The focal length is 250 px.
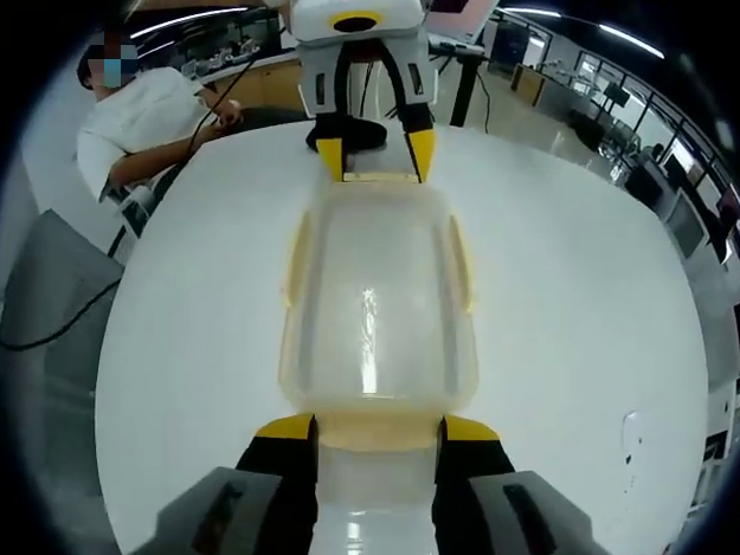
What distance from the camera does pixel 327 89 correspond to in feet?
0.480

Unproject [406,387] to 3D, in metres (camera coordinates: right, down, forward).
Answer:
(0.019, 0.056, 0.119)

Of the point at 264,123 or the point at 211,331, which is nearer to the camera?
the point at 211,331

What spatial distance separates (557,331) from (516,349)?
5.1 cm

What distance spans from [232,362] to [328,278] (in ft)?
0.318

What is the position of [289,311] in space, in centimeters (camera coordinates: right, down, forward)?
(-5.9, 2.4, 17.4)

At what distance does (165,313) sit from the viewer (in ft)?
0.568

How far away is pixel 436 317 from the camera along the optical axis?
0.154 meters

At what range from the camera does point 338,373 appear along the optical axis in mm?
124

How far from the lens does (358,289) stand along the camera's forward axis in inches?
5.80

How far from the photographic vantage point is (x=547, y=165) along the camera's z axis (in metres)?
0.315

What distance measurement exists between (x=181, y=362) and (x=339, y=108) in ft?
0.773

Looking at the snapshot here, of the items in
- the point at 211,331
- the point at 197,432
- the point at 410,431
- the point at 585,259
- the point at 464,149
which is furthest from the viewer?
the point at 464,149

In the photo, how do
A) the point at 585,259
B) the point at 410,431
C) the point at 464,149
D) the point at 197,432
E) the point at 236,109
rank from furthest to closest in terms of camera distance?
the point at 236,109, the point at 464,149, the point at 585,259, the point at 197,432, the point at 410,431

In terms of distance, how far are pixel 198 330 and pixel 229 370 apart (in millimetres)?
48

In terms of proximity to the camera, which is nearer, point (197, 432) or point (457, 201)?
point (197, 432)

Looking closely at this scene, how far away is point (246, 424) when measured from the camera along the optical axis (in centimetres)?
13.4

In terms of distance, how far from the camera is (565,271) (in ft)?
0.665

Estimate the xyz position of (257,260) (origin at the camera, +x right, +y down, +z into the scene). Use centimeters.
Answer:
(-9.7, -1.6, 20.0)

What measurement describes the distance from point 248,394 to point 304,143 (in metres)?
0.307

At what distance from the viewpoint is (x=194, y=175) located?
0.280 metres

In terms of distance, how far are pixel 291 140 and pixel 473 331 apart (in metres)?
0.333

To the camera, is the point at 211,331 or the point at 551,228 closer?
the point at 211,331
